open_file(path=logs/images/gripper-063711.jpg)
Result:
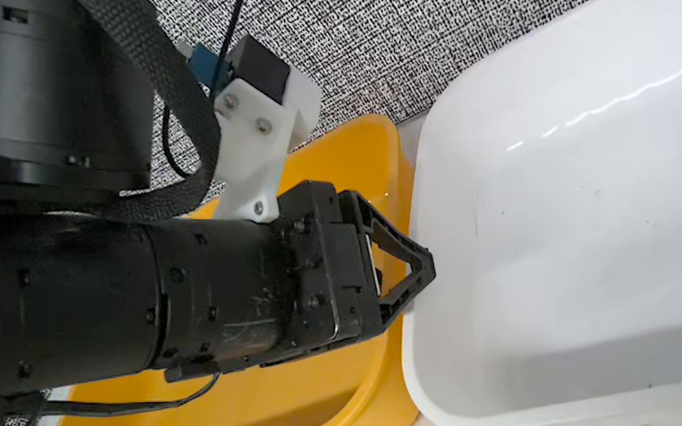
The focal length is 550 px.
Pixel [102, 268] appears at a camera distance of 7.5 in.
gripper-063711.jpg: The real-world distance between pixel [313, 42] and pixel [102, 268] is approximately 15.9 in.
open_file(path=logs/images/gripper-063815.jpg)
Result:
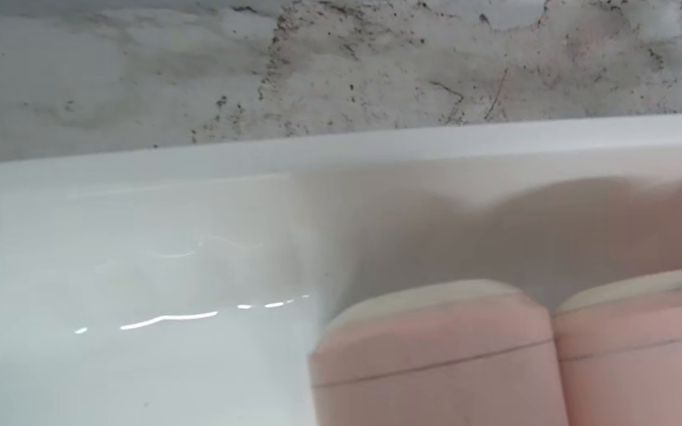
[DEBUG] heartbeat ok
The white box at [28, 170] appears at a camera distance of 5.0 in.
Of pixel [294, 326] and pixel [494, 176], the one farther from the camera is pixel [294, 326].
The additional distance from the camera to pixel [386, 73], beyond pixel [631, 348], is 4.5 in.
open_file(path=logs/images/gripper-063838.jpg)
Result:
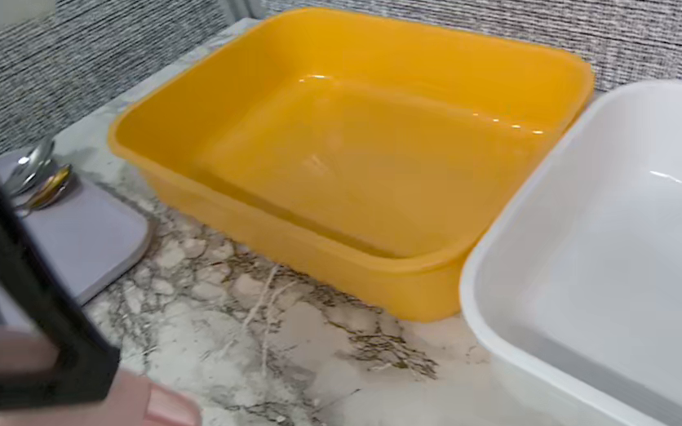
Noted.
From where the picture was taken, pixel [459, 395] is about 12.4 in away.
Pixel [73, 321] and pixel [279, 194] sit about 14.0 in from each other.
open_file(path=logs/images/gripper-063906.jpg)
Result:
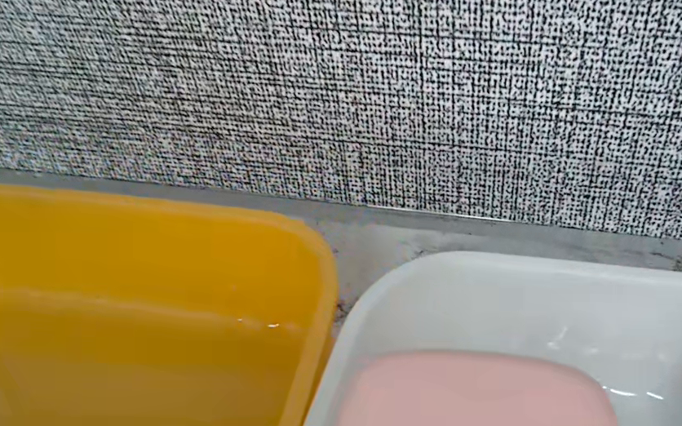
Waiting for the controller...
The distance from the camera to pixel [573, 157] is 13.5 in.
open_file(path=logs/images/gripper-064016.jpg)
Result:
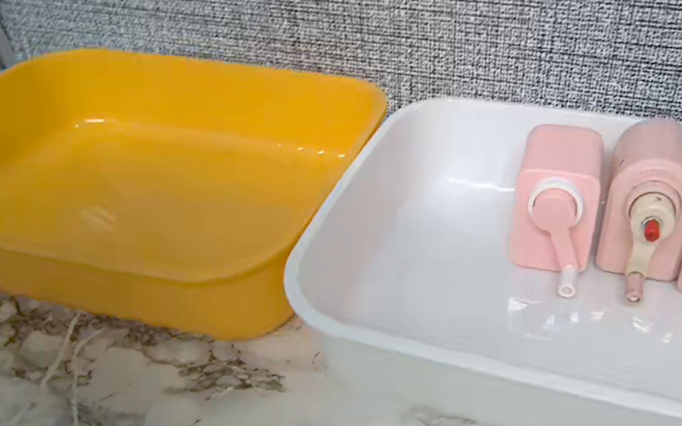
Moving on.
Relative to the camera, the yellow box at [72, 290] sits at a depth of 15.1 in.
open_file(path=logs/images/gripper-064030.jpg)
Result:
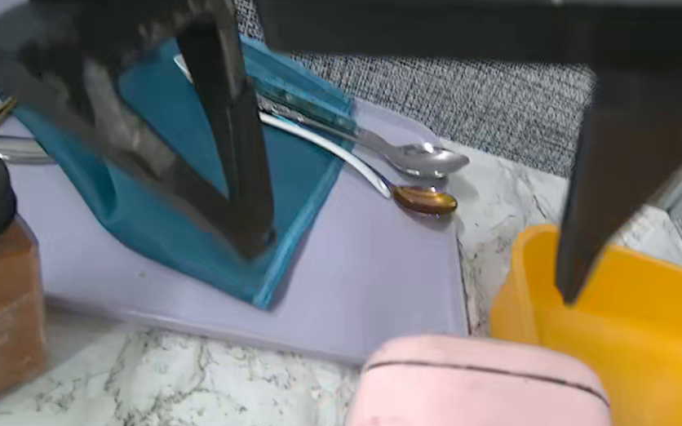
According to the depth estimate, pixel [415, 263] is 16.6 in from the camera.
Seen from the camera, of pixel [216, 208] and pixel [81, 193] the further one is pixel [81, 193].
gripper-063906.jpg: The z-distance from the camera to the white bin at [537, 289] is 9.3 in.
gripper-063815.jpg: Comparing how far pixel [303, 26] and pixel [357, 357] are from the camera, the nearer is pixel [357, 357].
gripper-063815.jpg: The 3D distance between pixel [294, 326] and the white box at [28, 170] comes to 3.4 in.
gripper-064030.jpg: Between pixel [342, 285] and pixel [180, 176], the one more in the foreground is pixel [180, 176].
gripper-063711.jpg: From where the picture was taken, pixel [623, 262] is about 11.8 in away.
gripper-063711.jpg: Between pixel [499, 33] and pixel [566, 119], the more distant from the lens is pixel [499, 33].
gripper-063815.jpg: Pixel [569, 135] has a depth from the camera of 5.3 in.
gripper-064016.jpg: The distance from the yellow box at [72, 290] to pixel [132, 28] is 17.1 in.
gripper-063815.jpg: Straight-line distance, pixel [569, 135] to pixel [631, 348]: 2.1 in.
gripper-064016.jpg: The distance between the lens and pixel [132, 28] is 29.0 in.
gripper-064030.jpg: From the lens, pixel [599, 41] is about 2.9 in away.
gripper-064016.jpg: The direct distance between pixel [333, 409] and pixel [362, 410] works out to 0.7 in.
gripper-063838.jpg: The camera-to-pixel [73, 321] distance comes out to 6.5 in.
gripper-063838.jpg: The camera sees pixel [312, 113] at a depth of 23.8 in.
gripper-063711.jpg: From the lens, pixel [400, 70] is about 21.7 in away.
